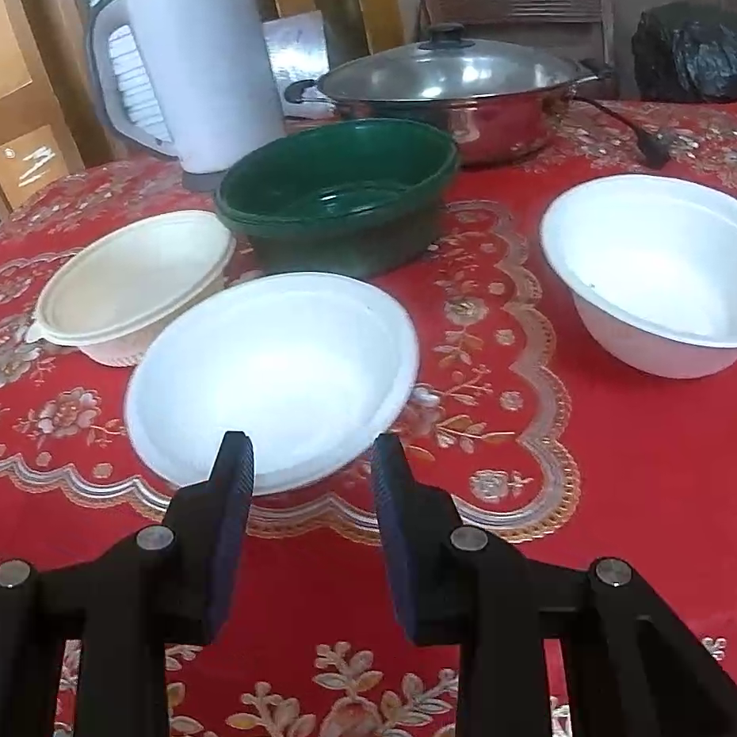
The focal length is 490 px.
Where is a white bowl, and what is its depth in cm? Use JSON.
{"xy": [306, 364], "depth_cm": 25.5}
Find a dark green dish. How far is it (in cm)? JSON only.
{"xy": [301, 196], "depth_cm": 40.3}
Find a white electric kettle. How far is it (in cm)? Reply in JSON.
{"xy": [191, 17], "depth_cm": 39.4}
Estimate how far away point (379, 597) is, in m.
0.164
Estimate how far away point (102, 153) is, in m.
1.130
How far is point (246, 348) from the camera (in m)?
0.258
